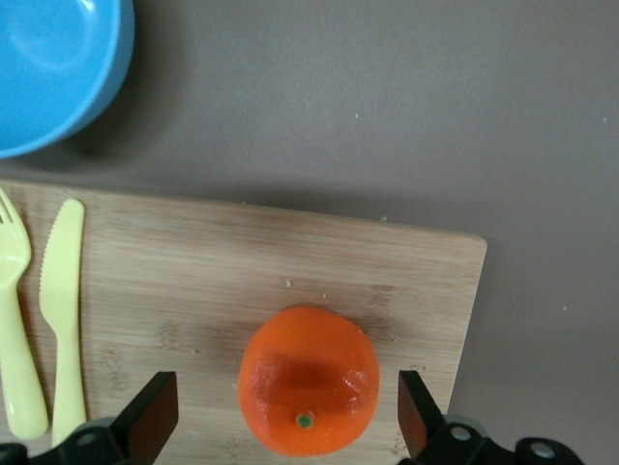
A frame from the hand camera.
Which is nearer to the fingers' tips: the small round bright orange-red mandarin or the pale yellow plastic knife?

The small round bright orange-red mandarin

